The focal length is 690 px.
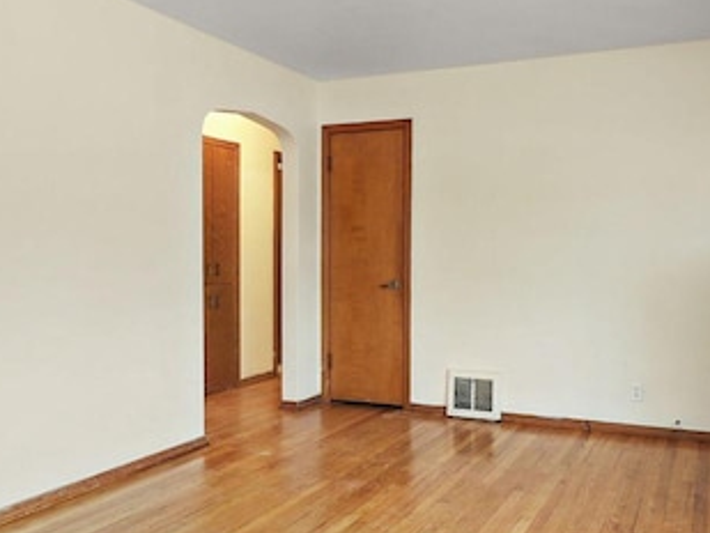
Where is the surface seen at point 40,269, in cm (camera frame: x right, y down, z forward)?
(-147, 2, 344)

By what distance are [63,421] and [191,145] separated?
5.71 ft

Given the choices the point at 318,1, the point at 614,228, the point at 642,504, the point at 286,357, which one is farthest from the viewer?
the point at 286,357

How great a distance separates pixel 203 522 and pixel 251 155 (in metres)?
3.96

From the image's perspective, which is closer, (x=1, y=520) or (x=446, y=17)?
(x=1, y=520)

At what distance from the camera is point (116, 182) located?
151 inches

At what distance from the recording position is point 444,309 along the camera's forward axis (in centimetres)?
513

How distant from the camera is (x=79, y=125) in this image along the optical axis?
11.9 feet

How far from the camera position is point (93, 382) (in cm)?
372

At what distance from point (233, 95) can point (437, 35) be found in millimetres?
1408

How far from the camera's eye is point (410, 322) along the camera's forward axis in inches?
207

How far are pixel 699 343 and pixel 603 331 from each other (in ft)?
2.02

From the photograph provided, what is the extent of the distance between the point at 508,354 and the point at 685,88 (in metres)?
2.16

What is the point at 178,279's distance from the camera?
426 centimetres

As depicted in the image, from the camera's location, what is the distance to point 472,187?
5.01 m

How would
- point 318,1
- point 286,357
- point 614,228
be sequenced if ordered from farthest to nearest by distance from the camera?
point 286,357, point 614,228, point 318,1

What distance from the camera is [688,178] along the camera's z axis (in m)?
4.29

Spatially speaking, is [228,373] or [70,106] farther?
[228,373]

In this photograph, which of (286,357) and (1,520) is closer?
(1,520)

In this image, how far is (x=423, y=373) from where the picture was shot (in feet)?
17.2

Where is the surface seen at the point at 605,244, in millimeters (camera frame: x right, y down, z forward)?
(1715, -147, 4527)

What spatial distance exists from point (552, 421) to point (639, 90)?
91.9 inches

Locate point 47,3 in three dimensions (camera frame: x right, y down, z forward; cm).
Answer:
(-145, -125, 348)
